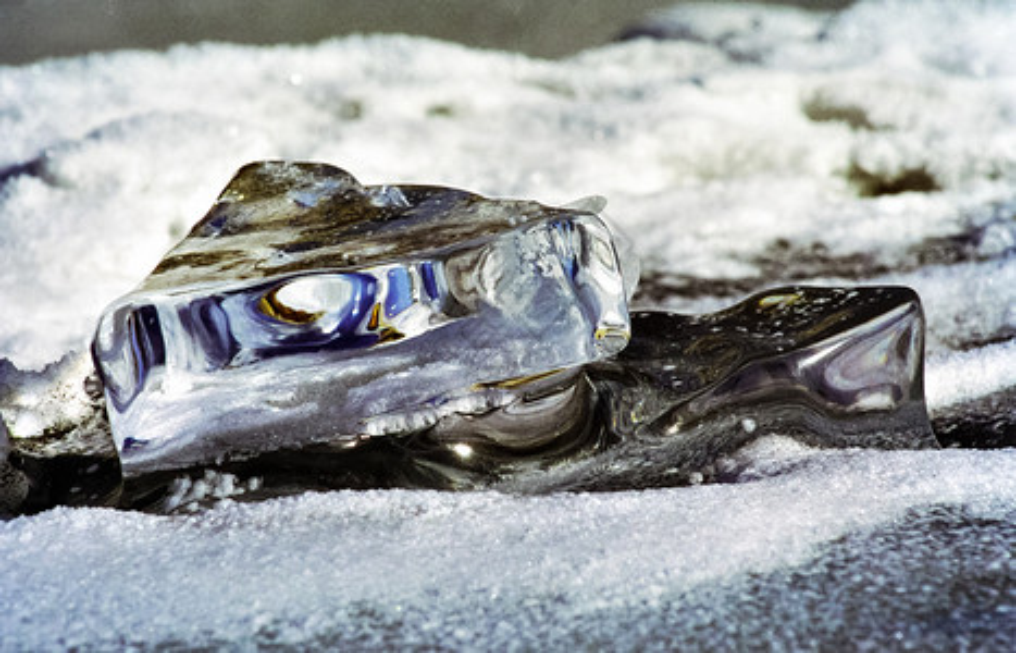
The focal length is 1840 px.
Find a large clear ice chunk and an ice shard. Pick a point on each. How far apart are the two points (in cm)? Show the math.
Large clear ice chunk: at (351, 314), depth ≈ 65.5 cm
Ice shard: at (655, 405), depth ≈ 67.9 cm
Difference across the image ≈ 11.6 cm
Depth difference = 67.9 - 65.5 = 2.4 cm
Straight-line distance = √(difference across the image² + depth difference²) = √(11.6² + 2.4²) = 11.8 cm
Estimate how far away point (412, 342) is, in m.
0.666
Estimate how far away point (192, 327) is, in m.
0.644
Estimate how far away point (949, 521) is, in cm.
57.7
